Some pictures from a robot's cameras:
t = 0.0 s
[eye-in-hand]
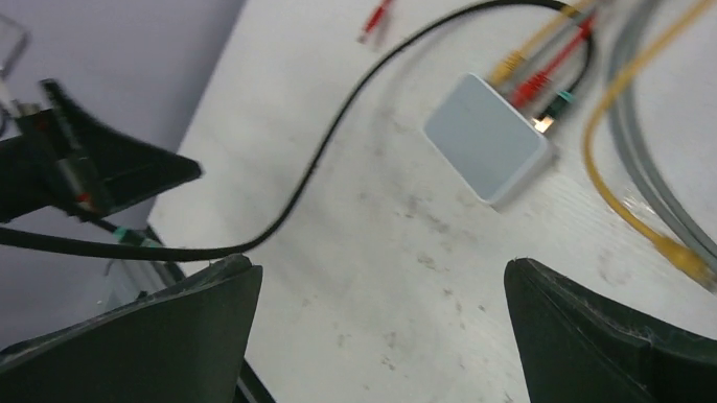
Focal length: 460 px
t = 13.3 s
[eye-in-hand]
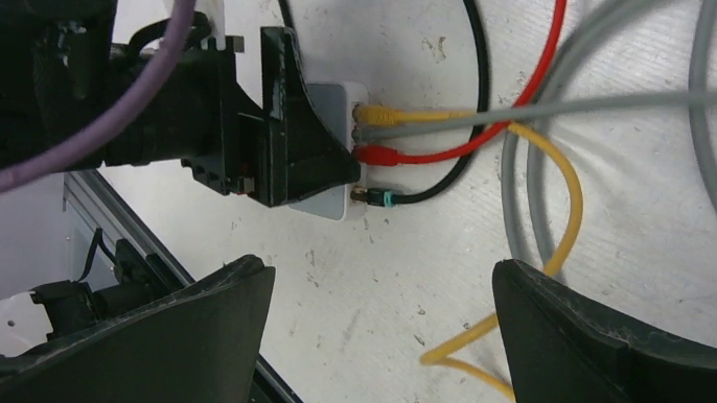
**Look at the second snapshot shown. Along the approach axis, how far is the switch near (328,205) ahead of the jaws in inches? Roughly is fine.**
6

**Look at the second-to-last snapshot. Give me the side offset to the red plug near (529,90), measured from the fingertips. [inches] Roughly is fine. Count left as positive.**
-4

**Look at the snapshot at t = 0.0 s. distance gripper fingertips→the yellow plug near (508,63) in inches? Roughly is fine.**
11

